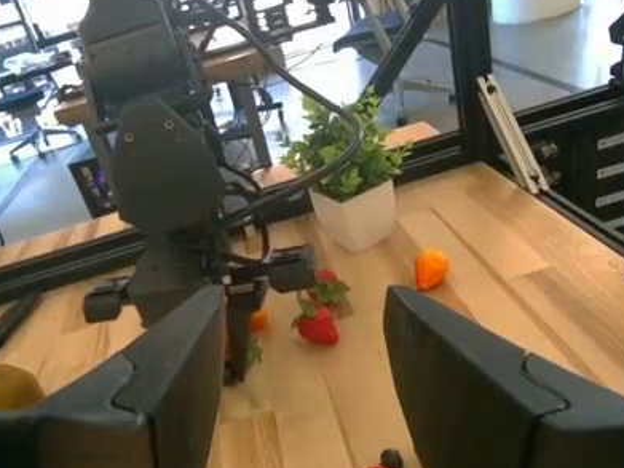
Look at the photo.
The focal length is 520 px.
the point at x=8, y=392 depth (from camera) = 0.41 m
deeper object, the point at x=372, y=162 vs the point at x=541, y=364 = the point at x=372, y=162
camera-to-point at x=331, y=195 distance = 0.52 m
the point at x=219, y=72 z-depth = 1.83 m
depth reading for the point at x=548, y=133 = 0.67 m
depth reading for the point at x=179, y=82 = 0.34 m
